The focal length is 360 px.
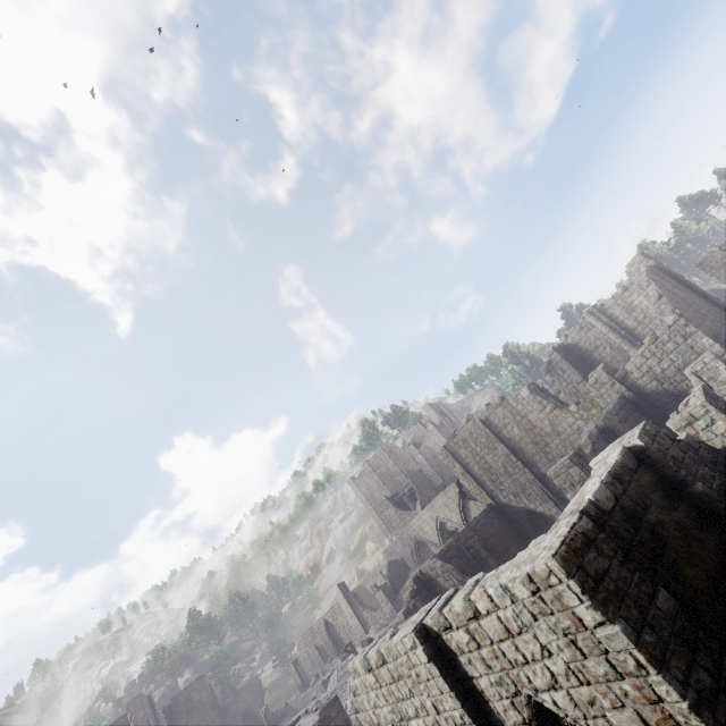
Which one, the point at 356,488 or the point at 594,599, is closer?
the point at 594,599

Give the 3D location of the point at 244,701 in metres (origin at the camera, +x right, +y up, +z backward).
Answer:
(-16.05, -45.85, -49.16)

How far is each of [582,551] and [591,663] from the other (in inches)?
59.4

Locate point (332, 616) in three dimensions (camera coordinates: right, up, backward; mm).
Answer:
(-3657, -30840, -44156)

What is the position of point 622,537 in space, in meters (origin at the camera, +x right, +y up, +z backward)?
(4.61, -3.09, -6.45)

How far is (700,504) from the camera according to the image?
7.74 m

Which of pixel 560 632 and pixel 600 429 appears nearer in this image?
pixel 560 632

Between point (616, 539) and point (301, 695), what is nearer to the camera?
point (616, 539)

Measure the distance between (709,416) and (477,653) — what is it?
1033 centimetres

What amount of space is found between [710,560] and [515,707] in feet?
15.4

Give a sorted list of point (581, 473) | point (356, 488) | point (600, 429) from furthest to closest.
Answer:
point (356, 488)
point (600, 429)
point (581, 473)

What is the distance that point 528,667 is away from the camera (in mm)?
6707

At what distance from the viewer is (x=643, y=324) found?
28094mm

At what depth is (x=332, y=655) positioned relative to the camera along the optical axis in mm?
44094

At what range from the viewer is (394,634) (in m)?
10.3

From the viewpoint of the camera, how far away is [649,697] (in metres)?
4.84

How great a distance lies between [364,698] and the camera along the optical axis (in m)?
12.1

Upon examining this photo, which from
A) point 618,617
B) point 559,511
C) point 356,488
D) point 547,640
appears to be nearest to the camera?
point 618,617

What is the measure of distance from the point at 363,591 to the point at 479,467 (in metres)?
44.6

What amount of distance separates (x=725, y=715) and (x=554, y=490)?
24553 millimetres

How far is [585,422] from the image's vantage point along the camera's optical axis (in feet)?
78.5

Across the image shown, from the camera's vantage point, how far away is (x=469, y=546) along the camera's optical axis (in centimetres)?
2683

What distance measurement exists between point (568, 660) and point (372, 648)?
797 centimetres
